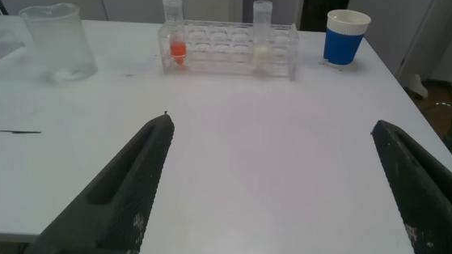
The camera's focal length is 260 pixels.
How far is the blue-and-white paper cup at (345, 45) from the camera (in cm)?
49.1
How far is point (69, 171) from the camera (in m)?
0.309
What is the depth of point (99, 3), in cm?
129.3
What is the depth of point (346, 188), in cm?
30.8
